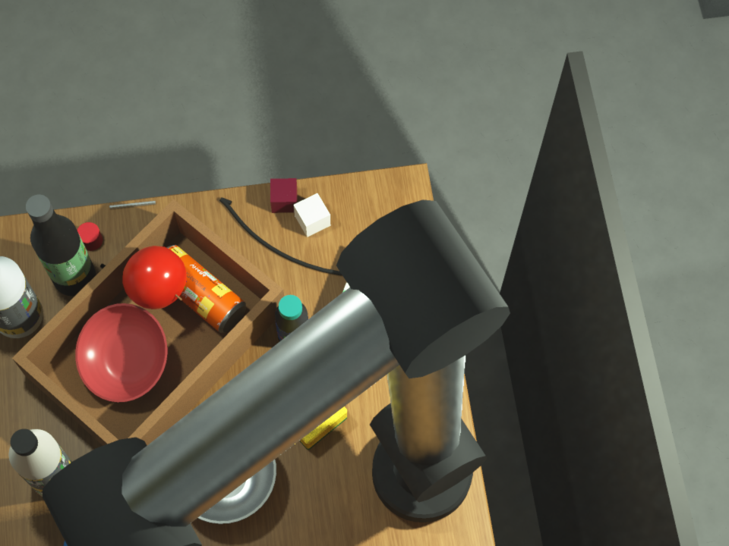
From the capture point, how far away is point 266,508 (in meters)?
1.745

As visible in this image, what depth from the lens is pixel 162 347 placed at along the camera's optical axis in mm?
1777

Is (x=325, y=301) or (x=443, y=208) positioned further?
(x=443, y=208)

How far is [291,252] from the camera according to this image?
6.167 feet

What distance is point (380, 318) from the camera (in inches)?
41.80

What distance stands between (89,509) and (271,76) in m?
1.730

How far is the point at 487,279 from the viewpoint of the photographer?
107.0 centimetres

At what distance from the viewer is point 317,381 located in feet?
3.541

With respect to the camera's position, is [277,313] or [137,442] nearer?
[137,442]

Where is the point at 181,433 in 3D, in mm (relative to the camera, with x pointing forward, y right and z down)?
(1119, -152, 133)

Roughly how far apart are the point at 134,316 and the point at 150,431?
168 millimetres

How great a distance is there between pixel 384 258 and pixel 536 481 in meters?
1.402

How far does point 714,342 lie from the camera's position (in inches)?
100.00

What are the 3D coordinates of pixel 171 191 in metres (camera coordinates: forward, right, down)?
(2.648, -0.379, -0.160)

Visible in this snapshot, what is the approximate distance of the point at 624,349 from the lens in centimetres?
162.3

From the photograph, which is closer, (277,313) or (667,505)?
(667,505)

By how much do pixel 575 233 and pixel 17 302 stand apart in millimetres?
737

